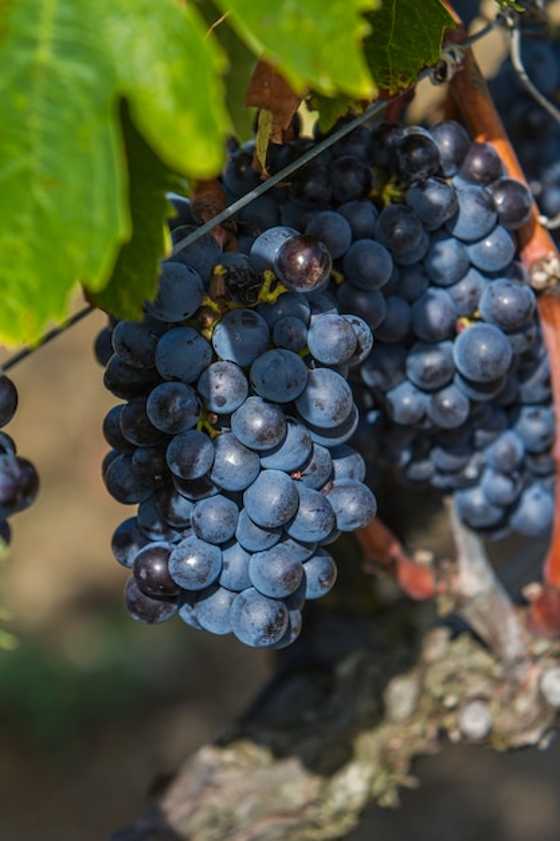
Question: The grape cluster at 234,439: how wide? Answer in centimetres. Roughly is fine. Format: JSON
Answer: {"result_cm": 7}

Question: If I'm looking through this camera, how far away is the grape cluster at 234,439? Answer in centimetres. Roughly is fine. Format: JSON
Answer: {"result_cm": 41}

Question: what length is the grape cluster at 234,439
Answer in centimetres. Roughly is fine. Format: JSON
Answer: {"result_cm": 10}

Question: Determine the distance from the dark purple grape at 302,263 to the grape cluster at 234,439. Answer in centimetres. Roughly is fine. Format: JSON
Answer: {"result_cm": 5}

